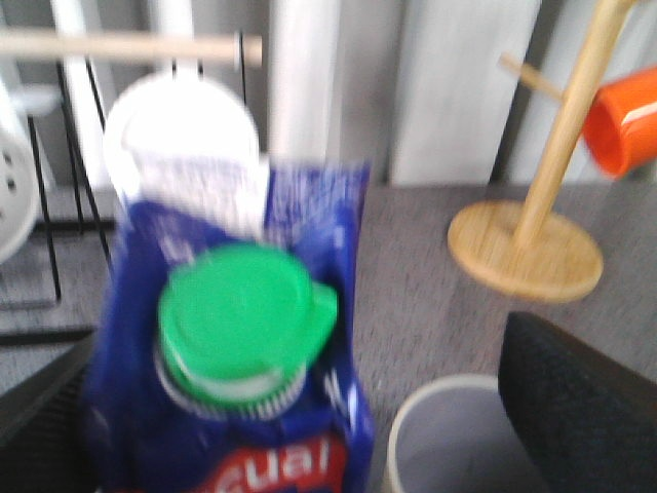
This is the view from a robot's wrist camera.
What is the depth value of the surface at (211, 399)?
0.097 m

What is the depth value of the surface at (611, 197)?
0.525 m

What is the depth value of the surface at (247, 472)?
0.099 m

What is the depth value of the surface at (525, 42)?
0.455 m

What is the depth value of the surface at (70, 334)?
0.335 m

